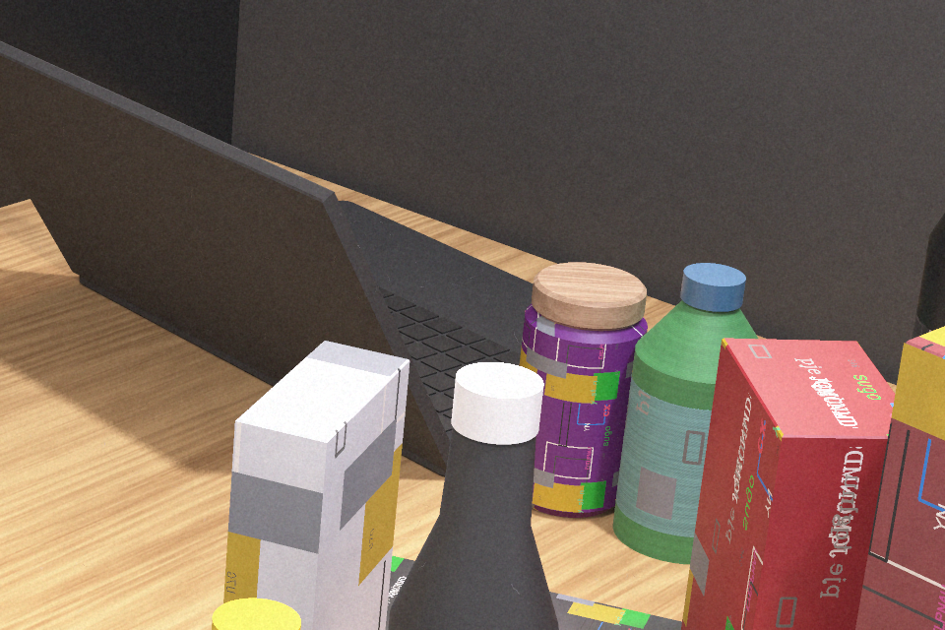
What's the distance to the jar at pixel (581, 381) from the camera position?
A) 4 feet
B) 2 feet
A
Which object, the bottle at pixel (675, 413) or the spot at pixel (867, 8), has more distance to the camera?
A) the spot at pixel (867, 8)
B) the bottle at pixel (675, 413)
A
Depth to the laptop at pixel (248, 248), please.
A) 9 feet
B) 4 feet
C) 12 feet
D) 6 feet
B
